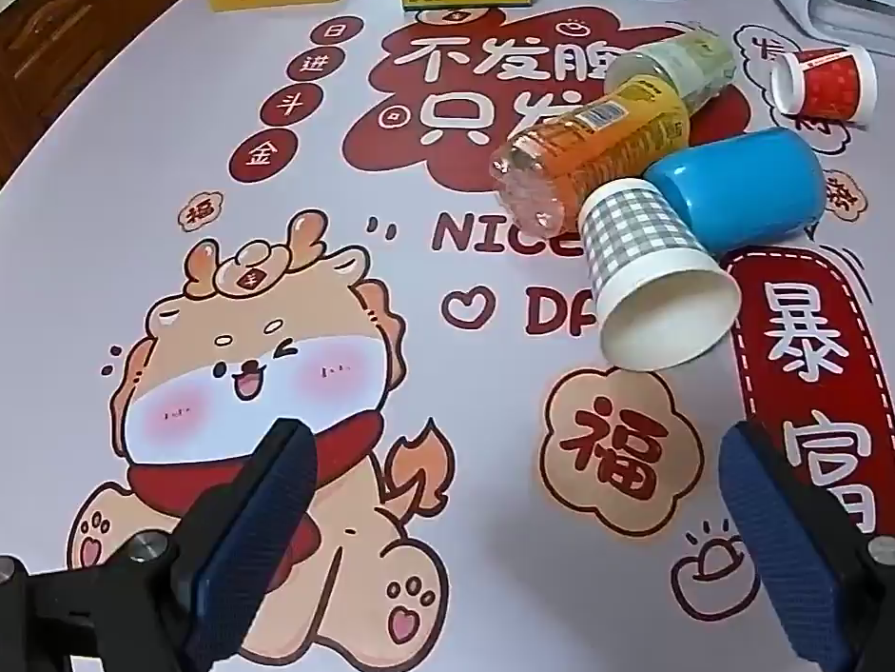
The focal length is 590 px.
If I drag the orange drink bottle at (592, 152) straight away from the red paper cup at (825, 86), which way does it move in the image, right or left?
left
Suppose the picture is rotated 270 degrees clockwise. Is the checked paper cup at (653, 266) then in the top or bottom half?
top
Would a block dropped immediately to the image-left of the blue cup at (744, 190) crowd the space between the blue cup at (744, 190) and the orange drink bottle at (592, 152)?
yes
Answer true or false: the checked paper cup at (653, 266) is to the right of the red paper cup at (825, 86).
false
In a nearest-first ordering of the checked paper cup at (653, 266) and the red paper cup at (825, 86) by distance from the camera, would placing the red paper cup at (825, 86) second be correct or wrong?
correct
